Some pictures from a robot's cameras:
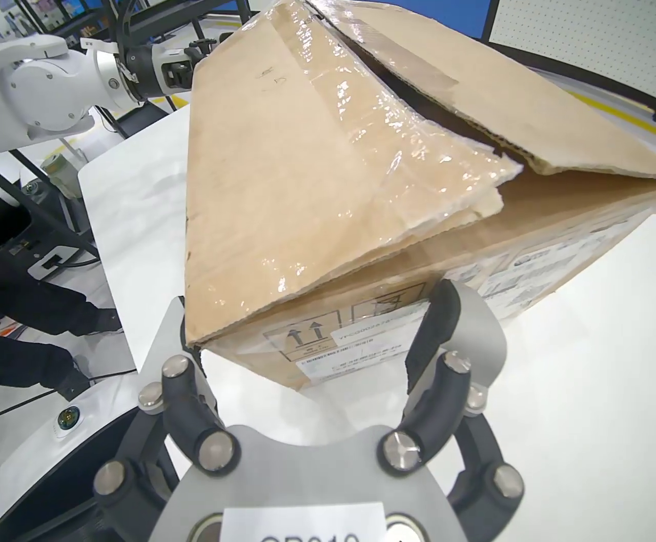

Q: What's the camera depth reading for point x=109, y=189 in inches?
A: Around 17.4 inches.
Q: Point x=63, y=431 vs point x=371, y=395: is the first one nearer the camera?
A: no
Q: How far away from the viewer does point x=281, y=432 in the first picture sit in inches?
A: Its depth is about 8.7 inches.
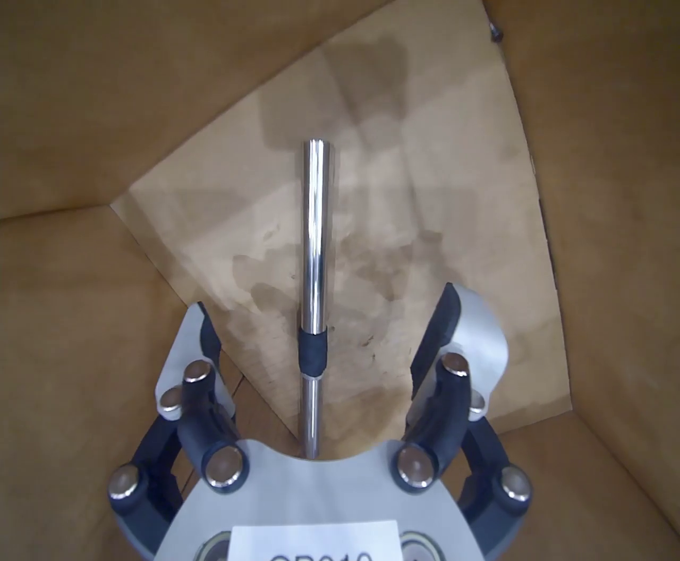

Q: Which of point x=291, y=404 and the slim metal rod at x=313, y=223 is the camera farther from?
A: Point x=291, y=404 is farther.
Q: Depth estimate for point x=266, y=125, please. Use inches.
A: Roughly 5.2 inches.
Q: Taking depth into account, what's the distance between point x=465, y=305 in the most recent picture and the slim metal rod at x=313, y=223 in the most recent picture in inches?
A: That's roughly 3.3 inches.
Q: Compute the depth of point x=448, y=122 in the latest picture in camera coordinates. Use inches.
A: Looks like 5.0 inches.
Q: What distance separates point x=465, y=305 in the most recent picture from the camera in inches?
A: I'd say 3.6 inches.
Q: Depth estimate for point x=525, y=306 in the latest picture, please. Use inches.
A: The depth is 6.4 inches.
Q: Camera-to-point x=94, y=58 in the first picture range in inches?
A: Roughly 9.4 inches.
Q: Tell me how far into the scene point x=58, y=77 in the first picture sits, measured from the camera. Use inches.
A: Around 9.3 inches.
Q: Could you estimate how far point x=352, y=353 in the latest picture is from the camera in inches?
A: Point x=352, y=353 in the latest picture sits about 7.2 inches away.
